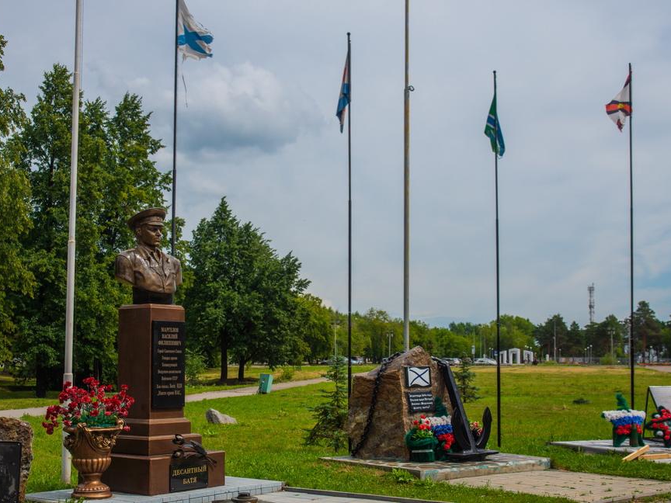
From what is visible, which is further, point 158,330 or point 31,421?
point 31,421

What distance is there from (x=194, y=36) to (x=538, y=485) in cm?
1030

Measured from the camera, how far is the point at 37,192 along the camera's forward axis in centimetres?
3491

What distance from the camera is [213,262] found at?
49.8 m

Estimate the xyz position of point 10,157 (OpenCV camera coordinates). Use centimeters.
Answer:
(-1188, -345, 3013)

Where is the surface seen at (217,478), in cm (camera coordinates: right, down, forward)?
(-170, 328, 1196)

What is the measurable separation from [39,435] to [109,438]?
10.3 meters

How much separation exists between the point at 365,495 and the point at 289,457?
4446 mm

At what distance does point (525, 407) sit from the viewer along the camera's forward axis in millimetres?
31076

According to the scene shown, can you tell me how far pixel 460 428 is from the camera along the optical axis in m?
14.6

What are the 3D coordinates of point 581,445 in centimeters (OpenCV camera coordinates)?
(502, 396, 1710)

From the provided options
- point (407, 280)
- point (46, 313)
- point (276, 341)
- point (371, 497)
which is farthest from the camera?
point (276, 341)

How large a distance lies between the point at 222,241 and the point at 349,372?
35.7 meters

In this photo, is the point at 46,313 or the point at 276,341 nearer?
the point at 46,313

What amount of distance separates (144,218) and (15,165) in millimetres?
24365

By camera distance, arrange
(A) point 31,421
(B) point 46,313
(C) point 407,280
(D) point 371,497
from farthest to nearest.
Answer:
(B) point 46,313 → (A) point 31,421 → (C) point 407,280 → (D) point 371,497

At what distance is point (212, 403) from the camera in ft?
109

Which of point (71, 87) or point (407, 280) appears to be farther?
point (71, 87)

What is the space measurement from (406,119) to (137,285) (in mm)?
9156

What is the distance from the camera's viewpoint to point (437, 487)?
1239cm

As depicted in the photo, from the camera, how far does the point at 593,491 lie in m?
12.1

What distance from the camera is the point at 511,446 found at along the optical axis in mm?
17527

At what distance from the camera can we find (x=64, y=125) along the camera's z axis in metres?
34.7
